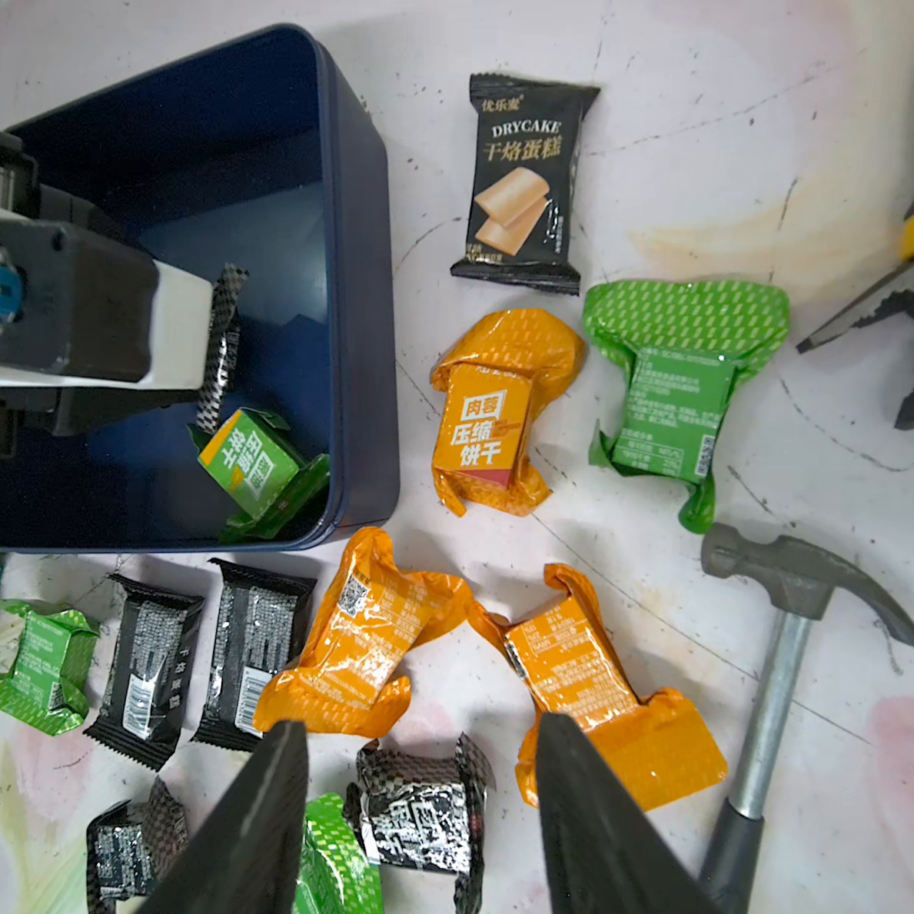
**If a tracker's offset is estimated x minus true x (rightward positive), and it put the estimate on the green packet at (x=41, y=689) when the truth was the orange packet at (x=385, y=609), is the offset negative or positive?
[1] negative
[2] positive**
1

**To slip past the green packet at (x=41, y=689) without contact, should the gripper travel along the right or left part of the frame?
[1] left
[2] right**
2

